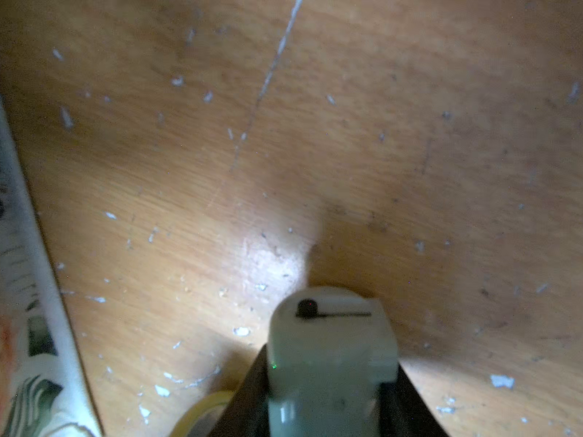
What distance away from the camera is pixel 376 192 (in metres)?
0.07

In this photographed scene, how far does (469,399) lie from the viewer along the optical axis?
0.282 feet

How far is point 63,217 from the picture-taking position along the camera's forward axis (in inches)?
4.66

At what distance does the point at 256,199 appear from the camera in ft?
0.29

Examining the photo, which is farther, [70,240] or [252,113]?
[70,240]

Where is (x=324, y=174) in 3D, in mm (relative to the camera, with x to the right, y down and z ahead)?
(11, -13, 78)

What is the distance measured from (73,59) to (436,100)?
122mm

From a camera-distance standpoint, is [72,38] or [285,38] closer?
[285,38]

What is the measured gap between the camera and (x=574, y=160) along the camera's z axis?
0.06 m

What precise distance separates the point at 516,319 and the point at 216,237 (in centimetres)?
10.7

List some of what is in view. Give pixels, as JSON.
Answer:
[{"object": "pale flashlight", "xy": [329, 352]}]

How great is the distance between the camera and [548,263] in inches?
2.60

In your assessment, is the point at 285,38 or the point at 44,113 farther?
the point at 44,113

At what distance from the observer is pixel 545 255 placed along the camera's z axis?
6.6cm

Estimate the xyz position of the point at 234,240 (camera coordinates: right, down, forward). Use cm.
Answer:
(-2.1, 0.8, 9.5)

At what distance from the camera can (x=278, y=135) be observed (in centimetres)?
7.9

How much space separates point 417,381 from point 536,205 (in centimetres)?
7.1

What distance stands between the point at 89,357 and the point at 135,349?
35 millimetres
